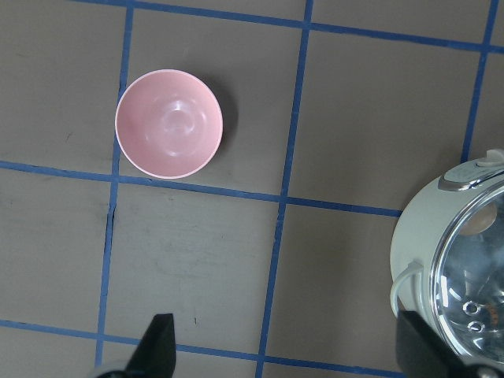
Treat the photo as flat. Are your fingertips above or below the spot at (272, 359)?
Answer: In the photo, the fingertips are above the spot at (272, 359).
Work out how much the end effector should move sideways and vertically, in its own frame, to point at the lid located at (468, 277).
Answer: You'd move 26.6 cm to the right and 8.9 cm down.
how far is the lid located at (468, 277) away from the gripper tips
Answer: roughly 41.5 cm
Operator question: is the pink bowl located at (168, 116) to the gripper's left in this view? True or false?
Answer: true
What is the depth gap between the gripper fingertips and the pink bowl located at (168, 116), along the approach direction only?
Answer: 35.5 cm from the fingertips.
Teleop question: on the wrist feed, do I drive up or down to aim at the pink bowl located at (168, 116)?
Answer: Needs to go up.
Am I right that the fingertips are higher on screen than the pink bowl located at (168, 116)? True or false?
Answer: False.
